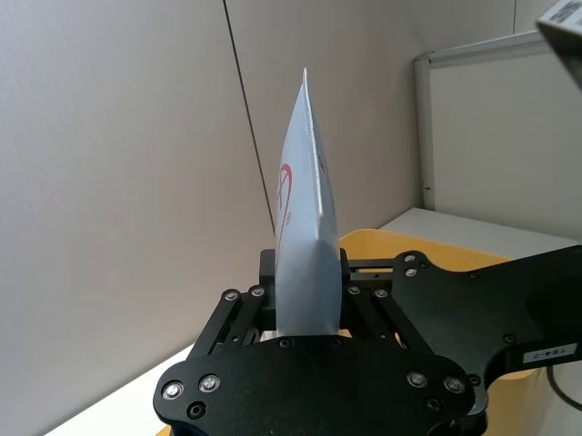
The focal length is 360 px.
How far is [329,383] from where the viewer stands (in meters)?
0.104

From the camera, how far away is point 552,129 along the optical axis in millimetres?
656

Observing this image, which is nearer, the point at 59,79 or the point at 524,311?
the point at 524,311

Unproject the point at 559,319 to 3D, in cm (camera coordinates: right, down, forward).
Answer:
(10.7, 4.0, 14.1)

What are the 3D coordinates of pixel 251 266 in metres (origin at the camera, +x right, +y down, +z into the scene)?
(-0.069, 0.084, 0.634)

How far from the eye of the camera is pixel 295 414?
3.75 inches

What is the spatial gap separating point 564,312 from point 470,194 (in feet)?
2.490

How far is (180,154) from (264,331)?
390 mm

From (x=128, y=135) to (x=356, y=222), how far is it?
0.513 metres

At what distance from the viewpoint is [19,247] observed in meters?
0.387

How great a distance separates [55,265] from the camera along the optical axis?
41.5cm

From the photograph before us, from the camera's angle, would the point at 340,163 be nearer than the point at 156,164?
No

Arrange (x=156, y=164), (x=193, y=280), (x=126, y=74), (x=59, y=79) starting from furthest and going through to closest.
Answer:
1. (x=193, y=280)
2. (x=156, y=164)
3. (x=126, y=74)
4. (x=59, y=79)

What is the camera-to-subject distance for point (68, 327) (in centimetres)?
44.0

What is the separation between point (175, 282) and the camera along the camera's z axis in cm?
53.4

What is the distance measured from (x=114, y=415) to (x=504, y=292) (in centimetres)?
50.0

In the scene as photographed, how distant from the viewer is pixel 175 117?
1.554 feet

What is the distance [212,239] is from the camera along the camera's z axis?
56.2cm

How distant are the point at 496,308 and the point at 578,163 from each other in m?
0.679

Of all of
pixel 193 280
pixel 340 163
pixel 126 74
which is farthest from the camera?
pixel 340 163

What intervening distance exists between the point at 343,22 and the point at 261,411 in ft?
2.195

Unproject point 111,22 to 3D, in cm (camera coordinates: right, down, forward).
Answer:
(-20.1, -22.1, 39.7)

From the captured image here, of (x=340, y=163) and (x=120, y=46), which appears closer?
(x=120, y=46)
